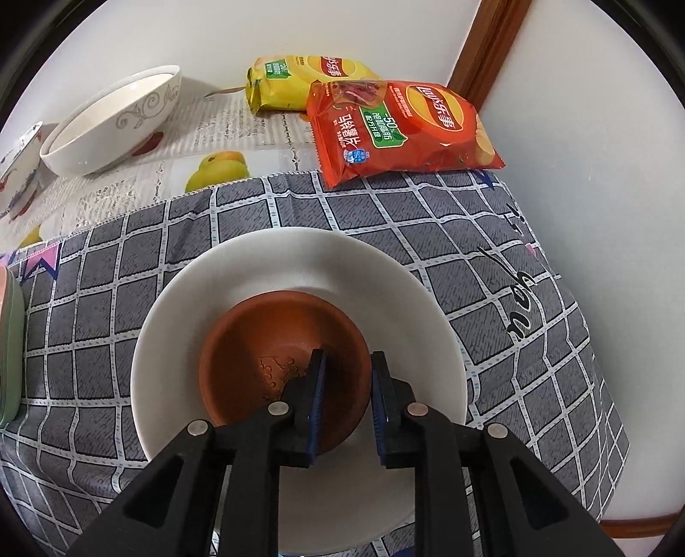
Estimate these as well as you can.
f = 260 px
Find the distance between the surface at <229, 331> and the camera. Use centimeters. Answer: 9.8 centimeters
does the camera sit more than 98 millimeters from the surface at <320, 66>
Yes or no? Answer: Yes
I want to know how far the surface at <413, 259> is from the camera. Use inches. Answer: 6.8 inches
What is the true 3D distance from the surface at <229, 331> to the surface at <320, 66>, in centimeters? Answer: 31.5 centimeters
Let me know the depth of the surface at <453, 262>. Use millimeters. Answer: 177 millimeters
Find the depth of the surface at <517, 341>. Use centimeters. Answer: 15.1 centimeters
